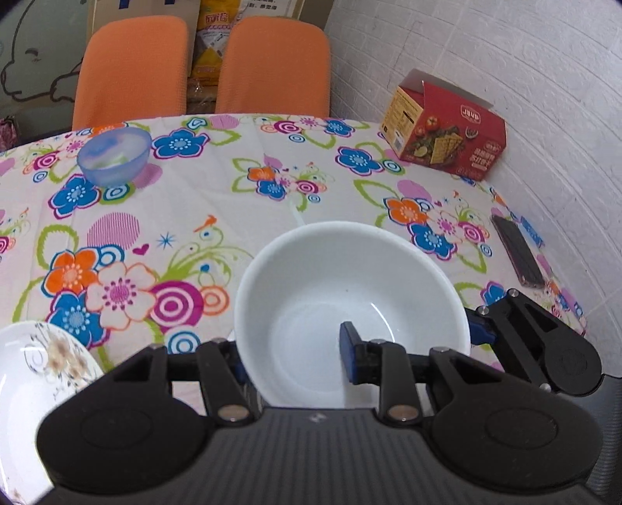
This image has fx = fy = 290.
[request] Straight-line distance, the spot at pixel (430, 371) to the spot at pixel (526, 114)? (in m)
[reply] about 0.631 meters
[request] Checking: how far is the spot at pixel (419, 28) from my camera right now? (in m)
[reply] about 0.618 meters
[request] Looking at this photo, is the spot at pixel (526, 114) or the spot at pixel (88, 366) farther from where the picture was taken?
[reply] the spot at pixel (526, 114)
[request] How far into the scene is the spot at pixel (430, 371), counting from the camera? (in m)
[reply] about 0.090 meters
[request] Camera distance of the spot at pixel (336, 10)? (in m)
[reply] about 0.943 meters
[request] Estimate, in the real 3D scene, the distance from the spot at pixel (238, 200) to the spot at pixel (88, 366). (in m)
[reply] about 0.240 meters
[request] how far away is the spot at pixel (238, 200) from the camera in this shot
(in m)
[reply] about 0.322 meters
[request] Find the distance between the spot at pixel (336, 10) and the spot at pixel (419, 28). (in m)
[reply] about 0.587 meters
